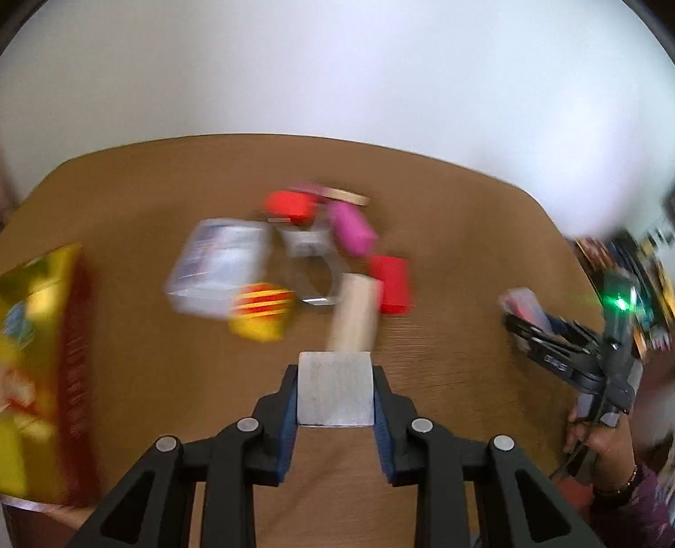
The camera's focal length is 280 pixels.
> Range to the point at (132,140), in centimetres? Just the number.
42.9
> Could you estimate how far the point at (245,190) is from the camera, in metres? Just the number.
0.345
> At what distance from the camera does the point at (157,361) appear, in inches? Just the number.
7.3
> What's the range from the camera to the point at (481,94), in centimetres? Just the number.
37.9
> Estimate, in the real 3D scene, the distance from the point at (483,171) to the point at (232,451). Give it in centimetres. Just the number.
63.7
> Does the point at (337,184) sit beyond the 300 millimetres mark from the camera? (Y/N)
Y
